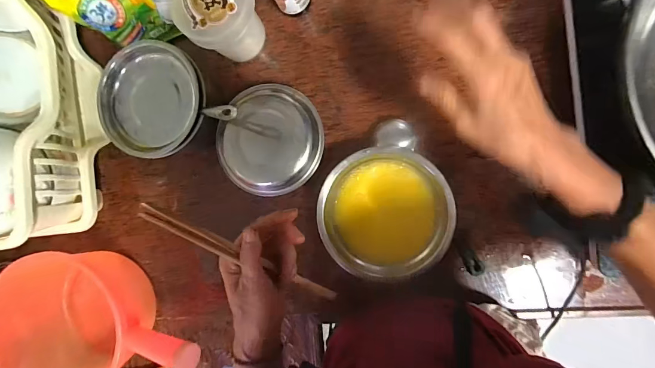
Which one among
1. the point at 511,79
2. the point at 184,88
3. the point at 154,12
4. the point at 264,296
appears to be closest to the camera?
the point at 511,79

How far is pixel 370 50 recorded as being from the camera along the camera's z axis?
509 millimetres

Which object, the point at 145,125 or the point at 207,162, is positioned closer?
the point at 145,125

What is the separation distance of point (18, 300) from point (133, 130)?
30.8 cm

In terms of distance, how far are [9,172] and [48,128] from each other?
0.074 meters

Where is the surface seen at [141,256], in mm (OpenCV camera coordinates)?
(-311, 122, 585)

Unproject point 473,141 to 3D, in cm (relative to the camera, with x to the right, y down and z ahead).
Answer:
(12.2, -3.5, 29.1)

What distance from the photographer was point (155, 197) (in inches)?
23.27

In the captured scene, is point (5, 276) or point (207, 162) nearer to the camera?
point (5, 276)

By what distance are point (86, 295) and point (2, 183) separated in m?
0.254

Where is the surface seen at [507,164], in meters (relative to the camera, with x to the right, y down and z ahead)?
(0.148, -0.016, 0.288)

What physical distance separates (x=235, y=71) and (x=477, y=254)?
45.6cm

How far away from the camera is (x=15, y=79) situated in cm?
47.2

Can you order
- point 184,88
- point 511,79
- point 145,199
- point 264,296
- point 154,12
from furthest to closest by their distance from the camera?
1. point 145,199
2. point 154,12
3. point 184,88
4. point 264,296
5. point 511,79

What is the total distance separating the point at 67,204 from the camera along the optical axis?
50.8cm

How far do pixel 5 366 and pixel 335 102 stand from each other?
644mm

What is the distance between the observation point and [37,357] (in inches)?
22.54

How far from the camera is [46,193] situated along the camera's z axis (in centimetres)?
46.1

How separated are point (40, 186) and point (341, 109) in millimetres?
410

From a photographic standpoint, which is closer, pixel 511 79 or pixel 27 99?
pixel 511 79

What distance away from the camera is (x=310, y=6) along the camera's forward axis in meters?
0.529

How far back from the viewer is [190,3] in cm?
42.4

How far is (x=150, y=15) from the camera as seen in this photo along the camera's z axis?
0.525m
